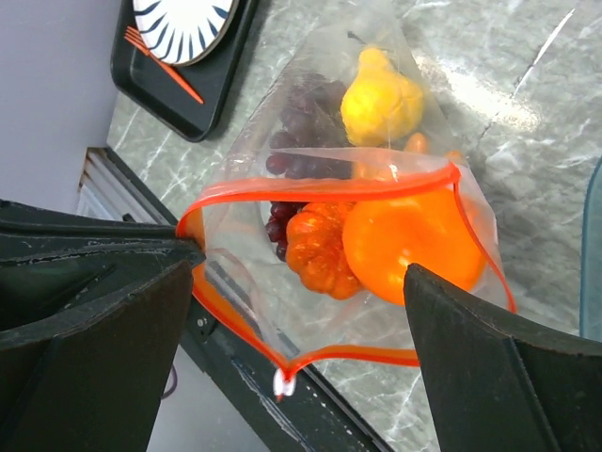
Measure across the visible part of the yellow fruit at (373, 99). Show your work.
Actual size ≈ 6.4 cm
Opposite edges: (347, 89), (421, 118)
Apparent size = √((421 − 347)² + (118 − 89)²) = 79 px
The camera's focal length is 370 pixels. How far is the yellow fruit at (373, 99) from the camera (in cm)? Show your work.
Distance from the camera = focal length × actual size ÷ apparent size = 370 × 6.4 ÷ 79 = 30.0 cm
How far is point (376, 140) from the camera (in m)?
0.292
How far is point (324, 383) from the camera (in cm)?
41.5
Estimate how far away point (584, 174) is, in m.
0.261
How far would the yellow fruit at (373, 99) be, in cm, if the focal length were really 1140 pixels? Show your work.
Distance from the camera = focal length × actual size ÷ apparent size = 1140 × 6.4 ÷ 79 = 92.4 cm
